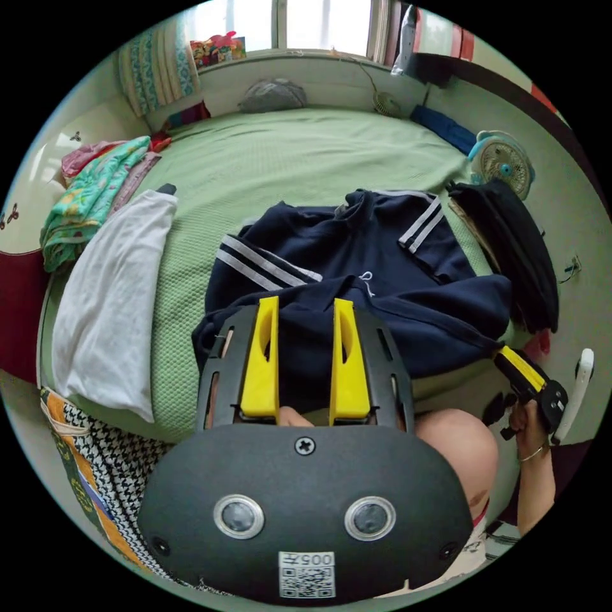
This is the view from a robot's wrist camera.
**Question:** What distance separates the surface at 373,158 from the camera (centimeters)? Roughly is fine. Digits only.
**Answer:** 38

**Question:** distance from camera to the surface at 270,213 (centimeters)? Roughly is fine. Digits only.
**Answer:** 25

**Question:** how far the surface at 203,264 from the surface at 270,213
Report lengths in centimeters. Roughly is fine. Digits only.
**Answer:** 13

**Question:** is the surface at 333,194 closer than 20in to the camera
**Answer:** yes

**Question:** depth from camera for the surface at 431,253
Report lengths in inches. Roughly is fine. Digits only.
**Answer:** 11

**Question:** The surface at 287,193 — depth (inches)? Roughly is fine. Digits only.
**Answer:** 12

